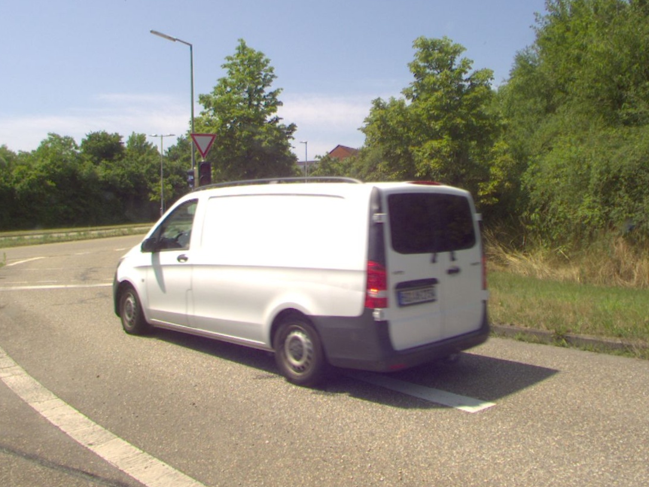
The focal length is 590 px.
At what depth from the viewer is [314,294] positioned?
5146mm

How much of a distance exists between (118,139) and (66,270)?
6249cm

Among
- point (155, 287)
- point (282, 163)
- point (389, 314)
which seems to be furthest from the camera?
point (282, 163)

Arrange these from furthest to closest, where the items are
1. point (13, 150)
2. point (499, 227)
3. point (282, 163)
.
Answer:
1. point (13, 150)
2. point (282, 163)
3. point (499, 227)

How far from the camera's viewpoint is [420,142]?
735 inches

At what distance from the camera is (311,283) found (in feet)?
17.0

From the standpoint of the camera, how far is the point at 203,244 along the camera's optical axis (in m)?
6.35

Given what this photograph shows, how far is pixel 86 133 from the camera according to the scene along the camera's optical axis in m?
75.4

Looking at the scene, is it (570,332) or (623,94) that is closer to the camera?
(570,332)

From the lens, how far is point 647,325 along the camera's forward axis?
24.3 ft

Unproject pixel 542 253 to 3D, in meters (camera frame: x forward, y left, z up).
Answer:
(15.34, -5.59, -0.24)

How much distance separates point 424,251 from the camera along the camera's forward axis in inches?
192

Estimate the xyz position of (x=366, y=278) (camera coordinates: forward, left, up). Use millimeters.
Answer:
(4800, -339, -270)

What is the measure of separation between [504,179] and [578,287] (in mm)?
4443

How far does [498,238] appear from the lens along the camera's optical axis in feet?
18.8

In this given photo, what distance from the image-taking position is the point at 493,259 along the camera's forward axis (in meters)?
5.63

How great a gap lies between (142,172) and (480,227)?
7344 centimetres

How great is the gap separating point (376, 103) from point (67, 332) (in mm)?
24657

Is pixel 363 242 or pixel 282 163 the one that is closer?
pixel 363 242

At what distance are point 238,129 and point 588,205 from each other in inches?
700

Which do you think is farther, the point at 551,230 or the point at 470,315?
the point at 551,230

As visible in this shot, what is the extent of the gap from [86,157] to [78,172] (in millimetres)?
3246

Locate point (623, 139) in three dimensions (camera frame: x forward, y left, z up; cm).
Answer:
(1612, -809, 273)
